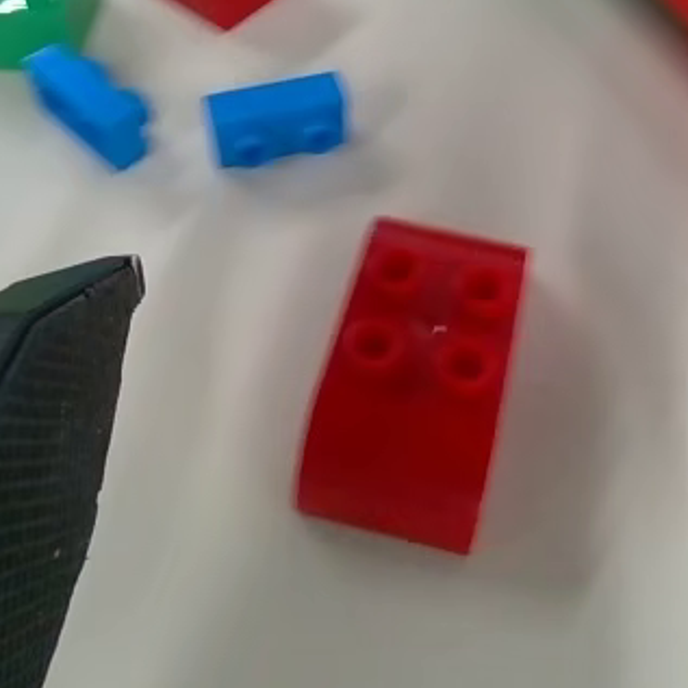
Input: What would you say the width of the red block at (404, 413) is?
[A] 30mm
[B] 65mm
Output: [A] 30mm
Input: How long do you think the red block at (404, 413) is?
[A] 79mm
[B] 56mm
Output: [B] 56mm
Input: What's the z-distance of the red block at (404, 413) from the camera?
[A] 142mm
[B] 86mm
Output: [A] 142mm
